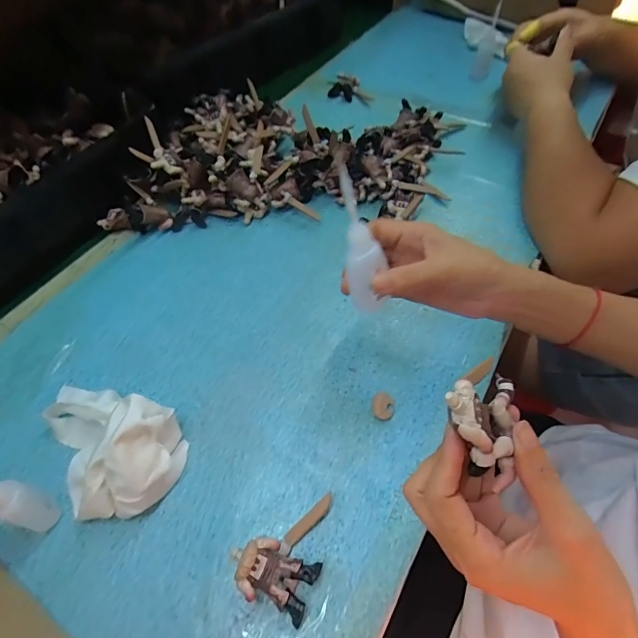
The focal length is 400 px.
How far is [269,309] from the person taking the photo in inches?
16.04

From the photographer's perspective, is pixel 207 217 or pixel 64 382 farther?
pixel 207 217

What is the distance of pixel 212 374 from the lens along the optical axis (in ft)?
1.196

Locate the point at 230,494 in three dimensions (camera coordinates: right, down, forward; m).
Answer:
(-0.067, 0.134, 0.306)

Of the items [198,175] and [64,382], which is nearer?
[64,382]

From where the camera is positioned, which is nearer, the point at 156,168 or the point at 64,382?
the point at 64,382

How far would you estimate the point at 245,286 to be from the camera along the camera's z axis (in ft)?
1.399

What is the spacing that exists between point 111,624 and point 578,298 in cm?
40.1

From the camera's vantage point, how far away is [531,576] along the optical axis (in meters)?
0.188

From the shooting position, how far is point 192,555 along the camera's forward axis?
0.285m

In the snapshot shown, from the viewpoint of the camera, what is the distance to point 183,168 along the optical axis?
0.457 meters

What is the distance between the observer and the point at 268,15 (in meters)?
0.619

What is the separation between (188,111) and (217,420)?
45.2cm

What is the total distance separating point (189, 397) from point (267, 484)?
103 mm

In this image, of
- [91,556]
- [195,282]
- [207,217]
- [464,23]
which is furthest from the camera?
[464,23]

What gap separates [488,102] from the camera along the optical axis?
1.904 feet

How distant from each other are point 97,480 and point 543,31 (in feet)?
2.408

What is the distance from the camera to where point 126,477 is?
10.98 inches

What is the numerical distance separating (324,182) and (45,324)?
13.12 inches

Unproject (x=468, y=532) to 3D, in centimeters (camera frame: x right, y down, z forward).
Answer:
(7.2, 10.3, 19.4)

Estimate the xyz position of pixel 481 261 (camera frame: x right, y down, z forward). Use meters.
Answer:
(0.117, -0.041, 0.290)

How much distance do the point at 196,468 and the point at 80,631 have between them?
0.118 meters

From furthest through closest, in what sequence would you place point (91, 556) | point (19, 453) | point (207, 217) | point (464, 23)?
1. point (464, 23)
2. point (207, 217)
3. point (19, 453)
4. point (91, 556)
